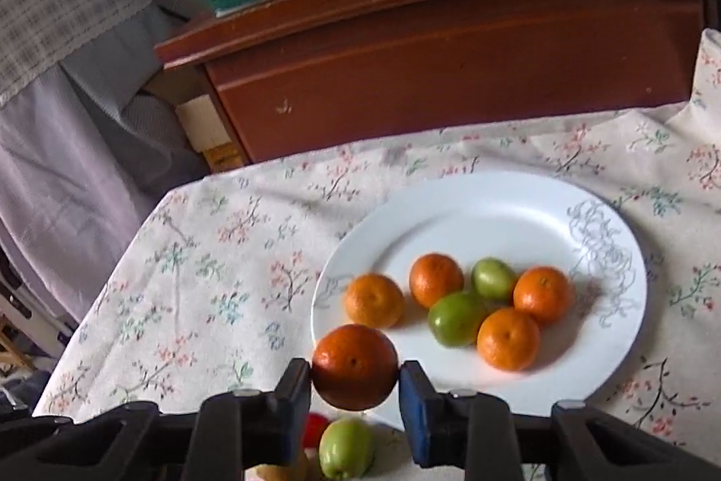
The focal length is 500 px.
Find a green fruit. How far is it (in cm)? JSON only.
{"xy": [347, 448], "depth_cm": 22.5}
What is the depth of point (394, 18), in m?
0.347
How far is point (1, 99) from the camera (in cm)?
50.2
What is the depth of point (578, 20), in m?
0.314
